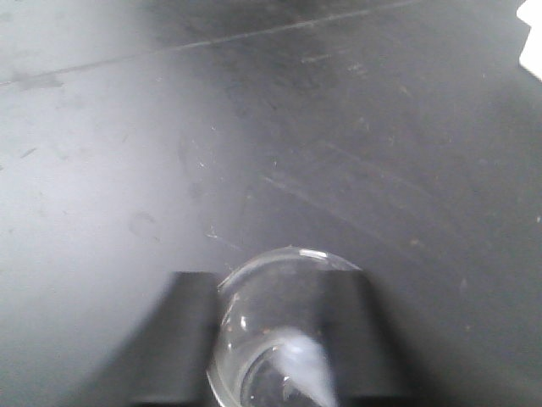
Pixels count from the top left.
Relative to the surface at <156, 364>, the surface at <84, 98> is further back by 11.5 inches.
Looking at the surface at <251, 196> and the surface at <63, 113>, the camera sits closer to the surface at <251, 196>.
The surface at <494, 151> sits 13.3 inches from the camera.
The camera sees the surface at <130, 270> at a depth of 10.3 inches.
